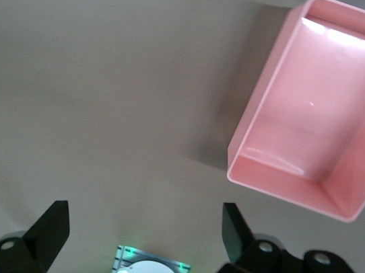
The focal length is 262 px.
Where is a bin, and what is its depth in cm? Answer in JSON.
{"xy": [264, 132], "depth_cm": 53.0}
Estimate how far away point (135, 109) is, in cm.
55.0
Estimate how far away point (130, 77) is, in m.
0.53
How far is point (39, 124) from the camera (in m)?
0.59
